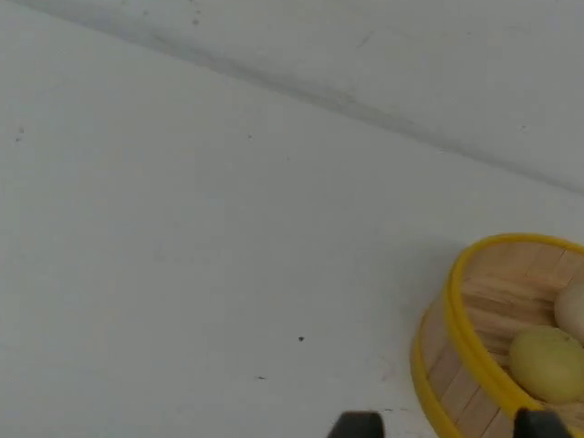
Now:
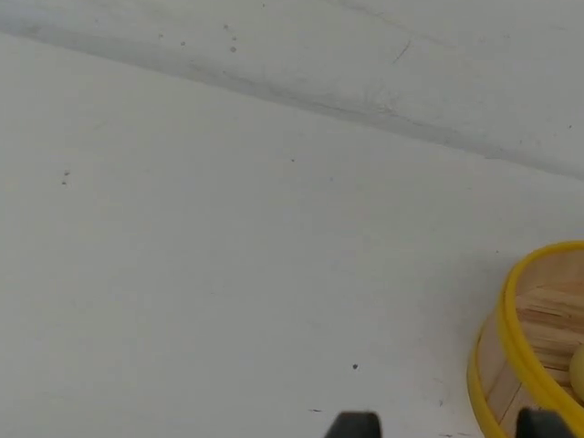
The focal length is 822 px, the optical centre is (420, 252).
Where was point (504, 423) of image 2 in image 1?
[443, 401]
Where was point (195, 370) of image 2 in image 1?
[142, 333]
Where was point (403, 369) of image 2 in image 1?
[349, 345]
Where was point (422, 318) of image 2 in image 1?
[370, 298]
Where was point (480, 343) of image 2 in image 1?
[425, 324]
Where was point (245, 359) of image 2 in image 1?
[193, 325]
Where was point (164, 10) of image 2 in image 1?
out of view
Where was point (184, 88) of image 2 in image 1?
[144, 59]
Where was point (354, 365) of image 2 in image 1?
[301, 338]
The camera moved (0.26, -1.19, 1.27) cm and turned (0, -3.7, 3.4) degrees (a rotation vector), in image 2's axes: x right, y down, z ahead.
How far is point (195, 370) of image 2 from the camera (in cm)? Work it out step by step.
In image 1: (142, 333)
Lens distortion: small
Without the rotation = (142, 333) rotated by (0, 3.7, -3.4) degrees = (205, 346)
Disparity in y = 346 - 370 = -24 px
Pixels from centre = 346 - 252 = 94 px
Depth = (focal length * move down - pixels from centre * move ahead) / disparity = (822 * (-1.19) - 94 * 1.27) / (-24) = (-978.18 - 119.38) / (-24) = -1097.56 / (-24) = 45.7 cm
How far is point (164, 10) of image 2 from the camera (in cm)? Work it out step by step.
In image 1: out of view, so can't triangulate
Depth: about 67.7 cm
